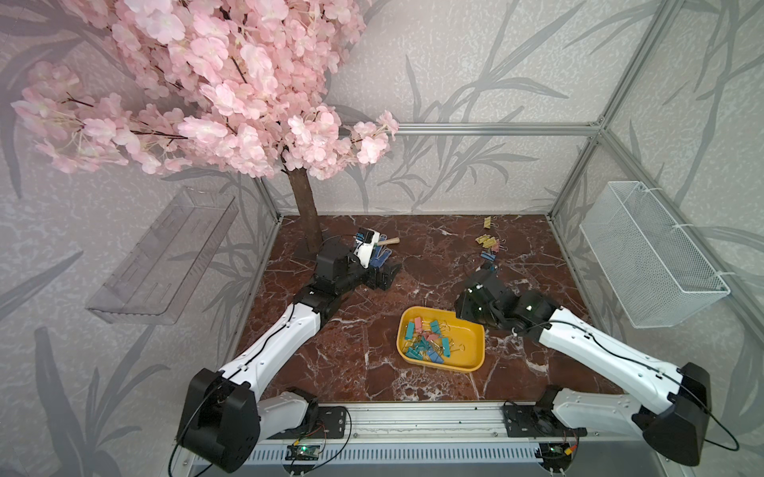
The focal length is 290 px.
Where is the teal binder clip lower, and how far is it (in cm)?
(411, 328), 89.1 cm
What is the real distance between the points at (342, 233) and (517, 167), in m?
0.726
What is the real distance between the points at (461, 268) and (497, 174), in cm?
39.5
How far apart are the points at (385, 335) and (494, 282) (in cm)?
45.6
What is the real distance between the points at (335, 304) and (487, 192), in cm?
83.8
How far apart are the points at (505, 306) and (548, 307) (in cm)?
7.5
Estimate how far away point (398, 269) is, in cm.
75.8
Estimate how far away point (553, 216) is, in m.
1.259
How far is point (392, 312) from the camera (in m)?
0.954
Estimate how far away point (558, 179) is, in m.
1.150
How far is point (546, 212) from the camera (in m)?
1.272
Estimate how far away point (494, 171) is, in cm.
112.5
